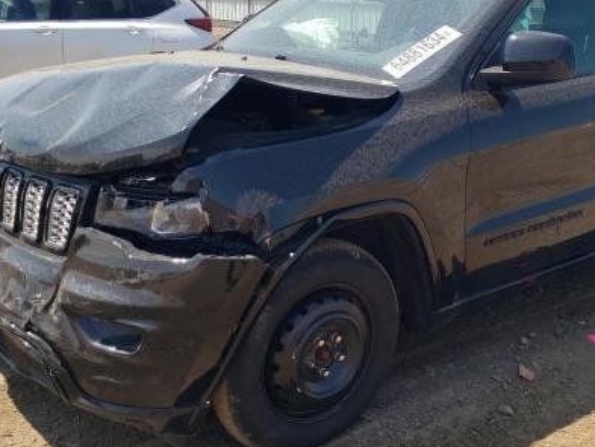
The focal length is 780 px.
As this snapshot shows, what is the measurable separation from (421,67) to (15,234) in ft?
5.58

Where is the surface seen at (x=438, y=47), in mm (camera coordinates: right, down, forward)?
(602, -752, 3288)

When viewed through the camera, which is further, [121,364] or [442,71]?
[442,71]

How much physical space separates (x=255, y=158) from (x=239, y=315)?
1.72 ft

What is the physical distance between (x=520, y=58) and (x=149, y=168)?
1.55 meters

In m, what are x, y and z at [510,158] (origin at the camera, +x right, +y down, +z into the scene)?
(0.93, -0.28, 3.32)

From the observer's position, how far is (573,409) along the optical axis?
134 inches

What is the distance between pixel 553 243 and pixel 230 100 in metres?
1.77

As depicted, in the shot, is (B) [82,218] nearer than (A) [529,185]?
Yes

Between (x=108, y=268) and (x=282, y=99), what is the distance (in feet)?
2.93

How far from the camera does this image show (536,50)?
3.08 m

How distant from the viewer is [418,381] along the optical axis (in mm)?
3606

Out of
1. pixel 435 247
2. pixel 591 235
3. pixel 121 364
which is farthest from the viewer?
pixel 591 235

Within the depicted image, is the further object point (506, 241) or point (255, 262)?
point (506, 241)

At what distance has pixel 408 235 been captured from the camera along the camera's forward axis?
308 centimetres

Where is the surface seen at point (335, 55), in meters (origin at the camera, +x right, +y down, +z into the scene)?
(0.17, -0.77, 3.56)

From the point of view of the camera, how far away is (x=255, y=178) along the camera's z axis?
2581 mm

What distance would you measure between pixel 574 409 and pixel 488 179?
112 centimetres

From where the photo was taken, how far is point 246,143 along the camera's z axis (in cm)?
268

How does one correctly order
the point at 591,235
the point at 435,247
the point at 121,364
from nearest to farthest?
the point at 121,364 < the point at 435,247 < the point at 591,235

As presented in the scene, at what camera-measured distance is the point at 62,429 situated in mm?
3212

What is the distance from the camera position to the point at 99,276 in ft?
8.27

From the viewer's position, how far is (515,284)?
142 inches
